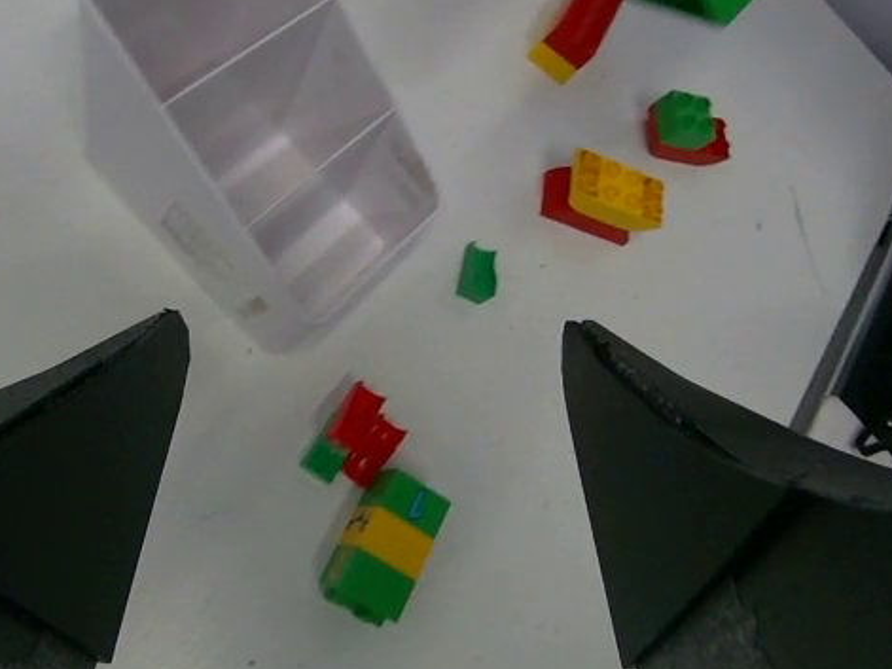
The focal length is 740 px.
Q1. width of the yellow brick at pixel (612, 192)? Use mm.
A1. Edge to edge, the yellow brick at pixel (612, 192) spans 35 mm.

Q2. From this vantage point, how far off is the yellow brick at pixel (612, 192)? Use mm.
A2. The yellow brick at pixel (612, 192) lies at roughly 438 mm from the camera.

